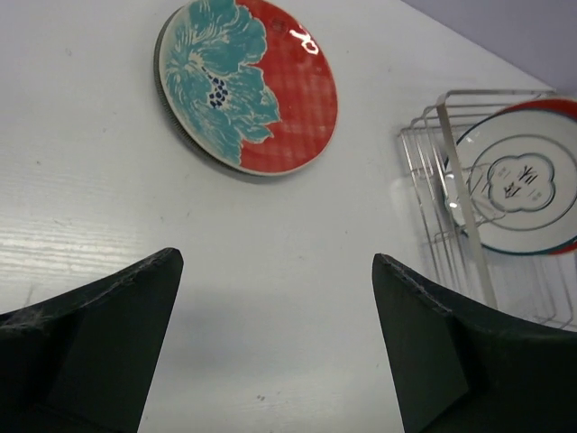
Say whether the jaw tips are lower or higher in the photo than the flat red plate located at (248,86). lower
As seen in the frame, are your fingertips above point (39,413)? yes
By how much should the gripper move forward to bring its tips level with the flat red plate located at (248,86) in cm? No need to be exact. 29 cm
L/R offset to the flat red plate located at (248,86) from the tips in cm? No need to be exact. left: 4 cm
